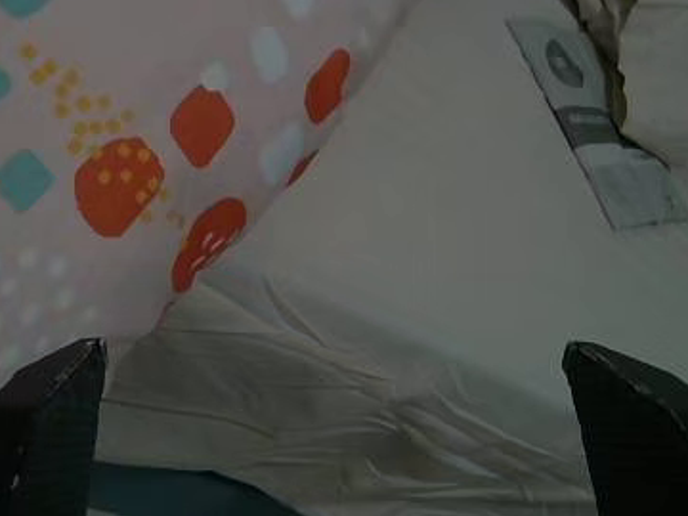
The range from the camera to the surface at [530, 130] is 648 millimeters.
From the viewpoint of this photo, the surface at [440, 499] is 595 millimeters away.
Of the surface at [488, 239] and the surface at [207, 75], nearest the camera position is the surface at [207, 75].
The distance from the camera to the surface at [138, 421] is 508 millimeters.
